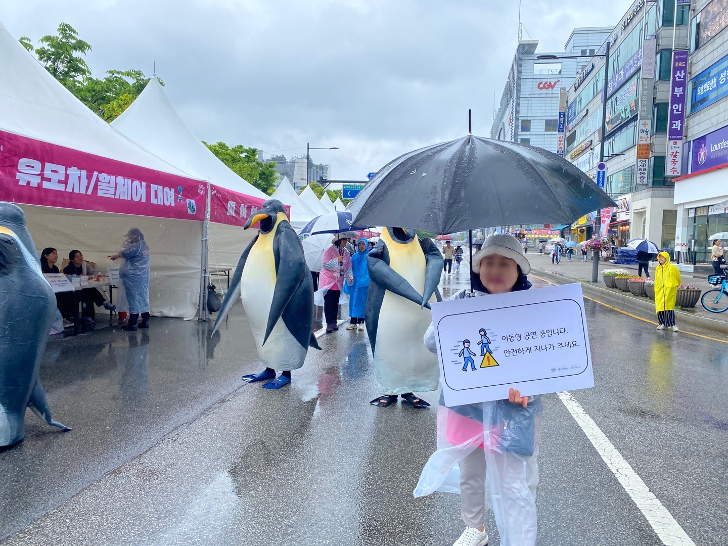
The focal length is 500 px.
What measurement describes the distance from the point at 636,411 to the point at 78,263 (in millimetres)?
8039

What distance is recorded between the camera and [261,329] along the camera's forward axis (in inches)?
196

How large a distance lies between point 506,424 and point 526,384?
194mm

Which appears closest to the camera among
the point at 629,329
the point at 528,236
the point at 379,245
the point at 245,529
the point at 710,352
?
the point at 245,529

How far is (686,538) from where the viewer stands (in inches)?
99.4

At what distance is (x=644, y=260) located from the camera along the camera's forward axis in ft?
55.4

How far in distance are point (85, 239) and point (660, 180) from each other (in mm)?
32700

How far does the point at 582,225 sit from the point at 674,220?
19505 mm

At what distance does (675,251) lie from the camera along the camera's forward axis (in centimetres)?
2603

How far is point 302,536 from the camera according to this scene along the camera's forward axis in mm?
2516

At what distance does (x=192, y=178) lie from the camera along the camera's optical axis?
25.9 ft

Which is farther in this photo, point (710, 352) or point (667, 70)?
point (667, 70)

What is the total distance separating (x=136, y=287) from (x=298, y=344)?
158 inches

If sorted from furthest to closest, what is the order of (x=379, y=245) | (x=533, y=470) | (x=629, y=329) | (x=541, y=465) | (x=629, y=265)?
(x=629, y=265) > (x=629, y=329) > (x=379, y=245) > (x=541, y=465) > (x=533, y=470)

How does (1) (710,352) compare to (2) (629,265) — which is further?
(2) (629,265)

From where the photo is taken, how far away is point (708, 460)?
352cm

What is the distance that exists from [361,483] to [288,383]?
2.22 metres

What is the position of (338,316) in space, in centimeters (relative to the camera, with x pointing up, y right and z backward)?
(-88, -50, -994)

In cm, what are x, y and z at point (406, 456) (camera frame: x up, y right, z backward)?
(-128, 29, -344)

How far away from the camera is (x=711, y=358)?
6863 millimetres

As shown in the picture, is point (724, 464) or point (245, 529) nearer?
point (245, 529)

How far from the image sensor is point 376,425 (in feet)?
13.2

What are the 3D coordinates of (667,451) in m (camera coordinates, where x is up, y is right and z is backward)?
(-1.32, 2.23, -3.65)
